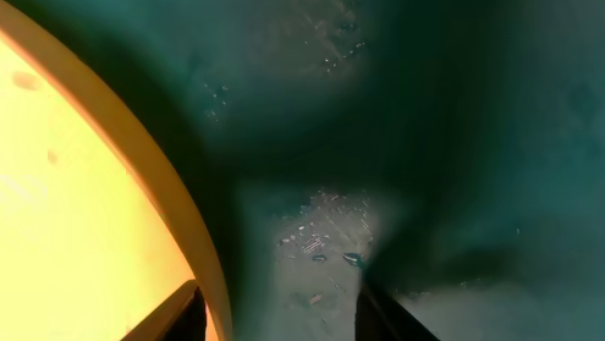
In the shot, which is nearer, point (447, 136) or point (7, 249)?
point (447, 136)

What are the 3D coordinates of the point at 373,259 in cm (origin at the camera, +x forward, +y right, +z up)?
(9.8, 1.7, -2.1)

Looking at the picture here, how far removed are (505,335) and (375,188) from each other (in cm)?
5.1

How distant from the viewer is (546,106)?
0.243 ft

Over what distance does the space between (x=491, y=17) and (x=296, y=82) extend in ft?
0.120

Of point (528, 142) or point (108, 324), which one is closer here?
point (528, 142)

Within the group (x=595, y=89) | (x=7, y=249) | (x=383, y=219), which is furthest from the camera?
(x=7, y=249)

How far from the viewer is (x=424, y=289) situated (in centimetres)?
9.9

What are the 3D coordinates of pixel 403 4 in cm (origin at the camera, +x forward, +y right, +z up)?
(7.0, 1.8, 2.9)

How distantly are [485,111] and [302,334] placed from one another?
0.078 meters

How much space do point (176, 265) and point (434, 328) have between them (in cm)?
7.0

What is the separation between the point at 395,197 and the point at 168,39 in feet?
0.195

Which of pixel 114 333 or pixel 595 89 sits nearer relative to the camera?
pixel 595 89

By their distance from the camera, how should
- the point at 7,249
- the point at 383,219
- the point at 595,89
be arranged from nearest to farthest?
the point at 595,89 → the point at 383,219 → the point at 7,249

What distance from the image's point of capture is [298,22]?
2.93 inches

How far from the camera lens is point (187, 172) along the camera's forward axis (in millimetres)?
96

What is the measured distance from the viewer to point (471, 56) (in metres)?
0.072

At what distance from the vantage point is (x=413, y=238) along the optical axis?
93mm

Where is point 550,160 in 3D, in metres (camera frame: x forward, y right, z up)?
(0.079, 0.048, 0.002)

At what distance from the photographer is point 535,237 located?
87mm

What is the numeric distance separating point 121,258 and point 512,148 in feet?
0.337

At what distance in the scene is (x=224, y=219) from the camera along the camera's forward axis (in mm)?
101

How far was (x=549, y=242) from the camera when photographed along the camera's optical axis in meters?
0.087
